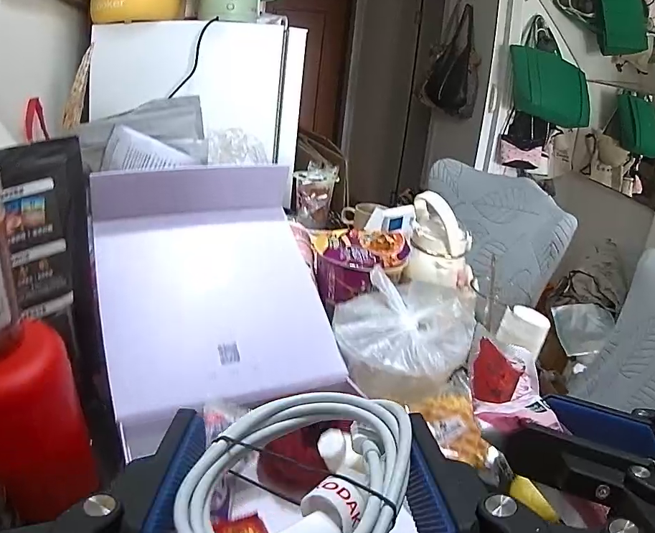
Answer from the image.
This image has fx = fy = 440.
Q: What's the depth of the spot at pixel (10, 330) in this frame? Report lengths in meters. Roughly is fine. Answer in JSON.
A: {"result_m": 0.23}
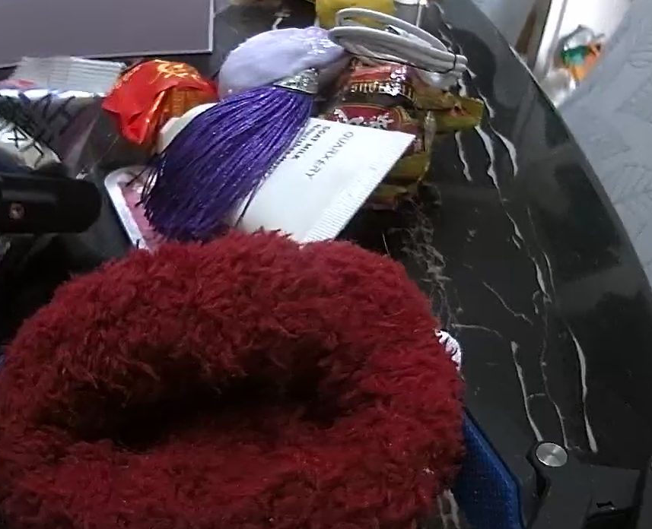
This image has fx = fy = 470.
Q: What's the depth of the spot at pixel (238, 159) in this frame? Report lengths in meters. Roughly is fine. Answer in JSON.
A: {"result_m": 0.14}
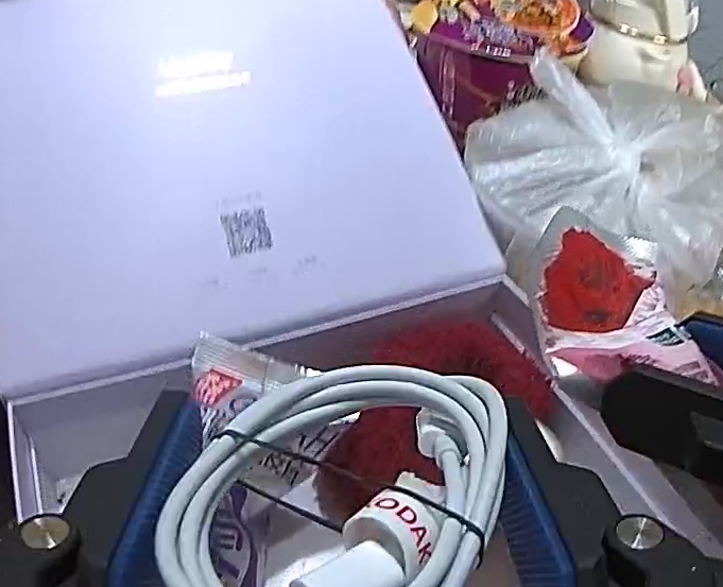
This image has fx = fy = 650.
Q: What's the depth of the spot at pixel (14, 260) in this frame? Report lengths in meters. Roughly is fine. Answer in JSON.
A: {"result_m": 0.23}
